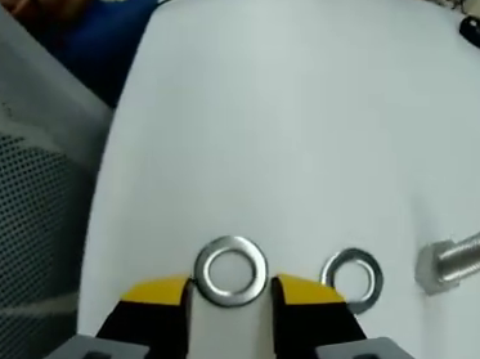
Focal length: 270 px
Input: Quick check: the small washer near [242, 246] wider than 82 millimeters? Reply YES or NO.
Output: NO
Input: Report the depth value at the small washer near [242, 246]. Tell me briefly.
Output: Looking through the camera, the small washer near [242, 246] is about 132 millimeters away.
